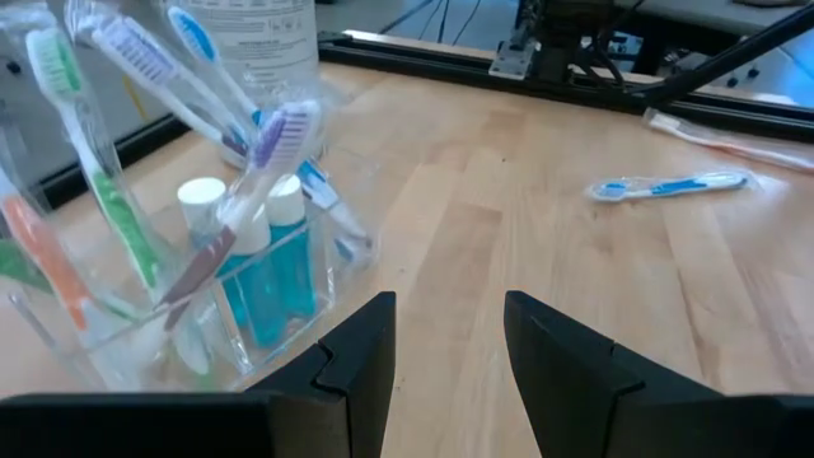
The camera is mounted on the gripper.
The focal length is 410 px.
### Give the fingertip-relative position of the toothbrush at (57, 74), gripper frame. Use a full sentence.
Measured from the fingertips in the gripper frame, the toothbrush at (57, 74) lies 6.4 inches left, 2.3 inches up and 3.7 inches forward.

